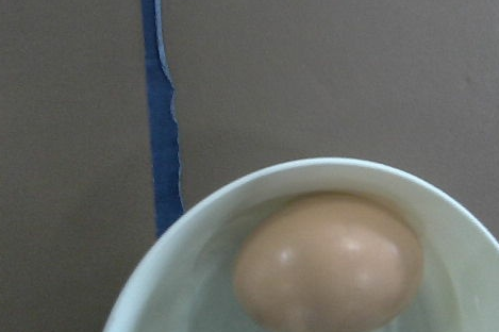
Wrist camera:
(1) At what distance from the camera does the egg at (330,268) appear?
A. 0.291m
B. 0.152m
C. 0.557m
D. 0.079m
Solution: B. 0.152m
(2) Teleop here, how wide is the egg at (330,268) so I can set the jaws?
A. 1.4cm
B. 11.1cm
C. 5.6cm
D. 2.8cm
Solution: C. 5.6cm
